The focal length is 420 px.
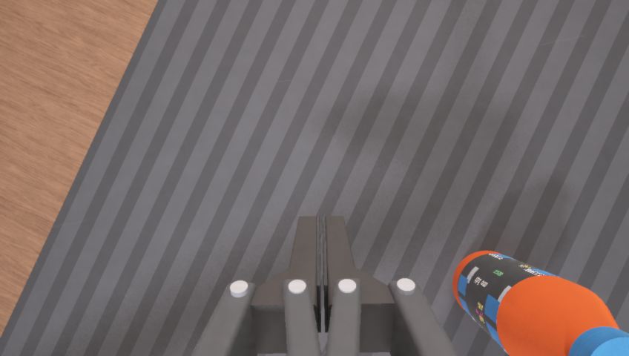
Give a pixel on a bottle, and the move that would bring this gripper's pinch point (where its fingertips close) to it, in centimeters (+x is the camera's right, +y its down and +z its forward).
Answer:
(535, 309), offset (10.3, 4.2, 5.4)

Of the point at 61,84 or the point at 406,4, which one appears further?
the point at 61,84

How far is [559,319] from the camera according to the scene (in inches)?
7.41

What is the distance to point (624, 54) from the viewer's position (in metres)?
0.32

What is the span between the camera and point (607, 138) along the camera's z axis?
1.043 feet

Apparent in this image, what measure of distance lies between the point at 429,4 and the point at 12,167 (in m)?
1.26

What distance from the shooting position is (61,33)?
1172 millimetres

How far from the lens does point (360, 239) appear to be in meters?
0.33

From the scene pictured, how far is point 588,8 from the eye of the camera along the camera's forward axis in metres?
0.32

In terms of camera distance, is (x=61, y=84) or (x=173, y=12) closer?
(x=173, y=12)

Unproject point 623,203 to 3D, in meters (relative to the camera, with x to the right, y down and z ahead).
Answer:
(0.231, 0.019, 0.315)

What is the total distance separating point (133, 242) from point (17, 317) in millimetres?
118

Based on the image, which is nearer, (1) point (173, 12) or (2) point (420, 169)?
(2) point (420, 169)

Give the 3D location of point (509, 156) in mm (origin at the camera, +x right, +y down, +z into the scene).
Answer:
(149, -17, 323)

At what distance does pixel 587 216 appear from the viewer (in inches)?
12.48

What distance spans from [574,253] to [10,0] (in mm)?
1478

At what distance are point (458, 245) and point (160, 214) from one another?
0.24 meters

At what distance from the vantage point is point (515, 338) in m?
0.20
